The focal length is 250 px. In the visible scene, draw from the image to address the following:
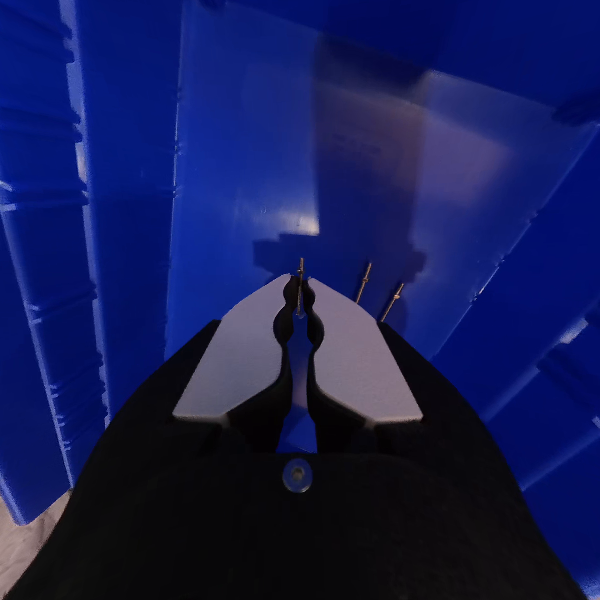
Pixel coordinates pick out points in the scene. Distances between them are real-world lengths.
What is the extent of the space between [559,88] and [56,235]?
7.84 inches

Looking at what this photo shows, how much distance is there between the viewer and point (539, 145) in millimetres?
109

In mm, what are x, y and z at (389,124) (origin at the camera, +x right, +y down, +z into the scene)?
(41, -80, 115)

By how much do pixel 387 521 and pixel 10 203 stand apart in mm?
137

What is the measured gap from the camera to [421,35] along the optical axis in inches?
3.54

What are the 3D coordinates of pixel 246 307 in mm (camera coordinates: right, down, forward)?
(-22, 3, 101)

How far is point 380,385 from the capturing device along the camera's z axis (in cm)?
7.1

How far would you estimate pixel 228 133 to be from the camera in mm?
129

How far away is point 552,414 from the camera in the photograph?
0.292 ft

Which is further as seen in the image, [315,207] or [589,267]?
[315,207]

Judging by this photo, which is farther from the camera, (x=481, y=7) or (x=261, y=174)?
(x=261, y=174)

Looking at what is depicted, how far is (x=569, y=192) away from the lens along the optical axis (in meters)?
0.11

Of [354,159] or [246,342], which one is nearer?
[246,342]

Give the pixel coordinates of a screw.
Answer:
[300, 285]

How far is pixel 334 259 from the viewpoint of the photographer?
0.15m

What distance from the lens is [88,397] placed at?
0.15 meters

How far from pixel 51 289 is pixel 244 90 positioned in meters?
0.12
